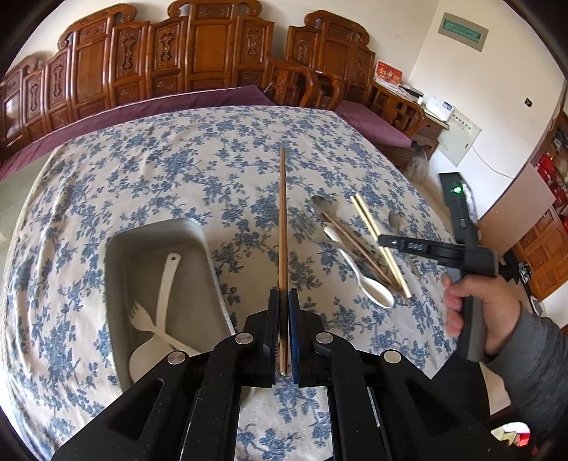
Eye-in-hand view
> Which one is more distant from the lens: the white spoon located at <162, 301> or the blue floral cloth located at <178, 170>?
the blue floral cloth
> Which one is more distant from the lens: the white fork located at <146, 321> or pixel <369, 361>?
the white fork located at <146, 321>
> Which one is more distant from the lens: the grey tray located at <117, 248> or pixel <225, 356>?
the grey tray located at <117, 248>
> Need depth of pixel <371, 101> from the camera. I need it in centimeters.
around 129.0cm
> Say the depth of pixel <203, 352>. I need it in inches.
around 7.9in
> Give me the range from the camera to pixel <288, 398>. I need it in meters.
around 0.190m
